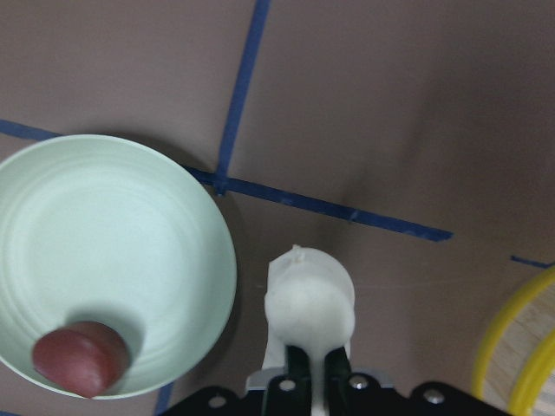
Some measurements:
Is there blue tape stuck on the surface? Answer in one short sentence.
Yes, there are strips of blue tape on it.
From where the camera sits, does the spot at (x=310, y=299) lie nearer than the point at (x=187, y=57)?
yes
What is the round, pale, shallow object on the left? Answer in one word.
Plate
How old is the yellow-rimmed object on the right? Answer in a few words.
Can't tell from the photo.
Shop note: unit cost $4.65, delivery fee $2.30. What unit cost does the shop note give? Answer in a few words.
$4.65 per unit
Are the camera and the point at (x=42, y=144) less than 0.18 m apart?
no
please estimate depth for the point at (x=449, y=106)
The point at (x=449, y=106) lies at roughly 0.29 m from the camera.
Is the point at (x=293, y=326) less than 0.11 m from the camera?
no
